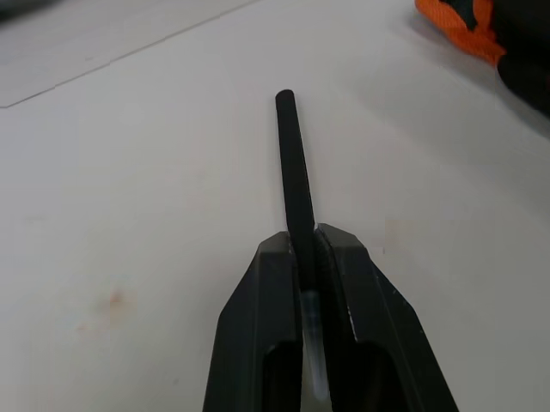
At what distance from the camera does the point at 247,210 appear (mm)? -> About 111 millimetres
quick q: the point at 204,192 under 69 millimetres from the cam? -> No
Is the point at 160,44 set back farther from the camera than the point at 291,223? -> Yes
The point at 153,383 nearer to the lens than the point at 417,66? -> Yes
